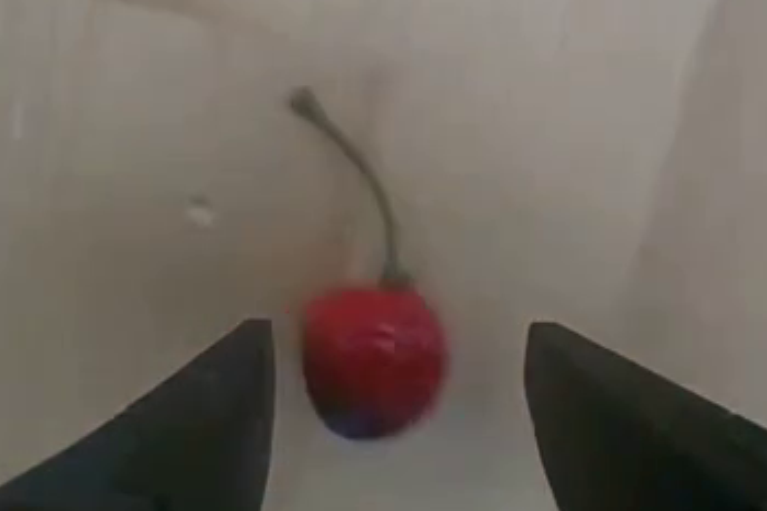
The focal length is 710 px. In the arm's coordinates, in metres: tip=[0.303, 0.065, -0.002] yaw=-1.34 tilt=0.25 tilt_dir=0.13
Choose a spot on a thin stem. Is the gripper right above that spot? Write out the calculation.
Thin stem: at (386, 224)
Going straight down, the gripper lands at: (391, 369)
Gap right in the picture ≈ -0.001 m
Gap up in the picture ≈ 0.022 m
Picture right, in the arm's axes = (cos(yaw), sin(yaw)) = (cos(-1.34), sin(-1.34)) = (0.229, -0.973)
Picture up, in the arm's axes = (-sin(yaw), cos(yaw)) = (0.973, 0.229)
Move = gap right × picture right + gap up × picture up = -0.001 × (0.229, -0.973) + 0.022 × (0.973, 0.229) = (0.021, 0.006) m
Target = tip + move = (0.303, 0.065) + (0.021, 0.006) = (0.324, 0.071) m
Length of the move = √(0.021² + 0.006²) = 0.022 m
Lined up (within 0.02 m)? 0.022 ≥ 0.02, so no
